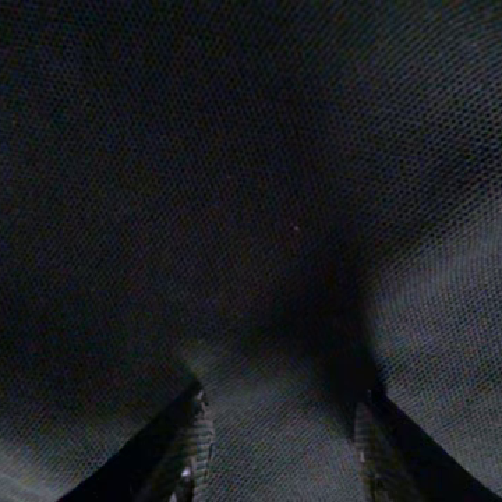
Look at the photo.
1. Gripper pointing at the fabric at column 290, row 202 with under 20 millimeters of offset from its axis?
No
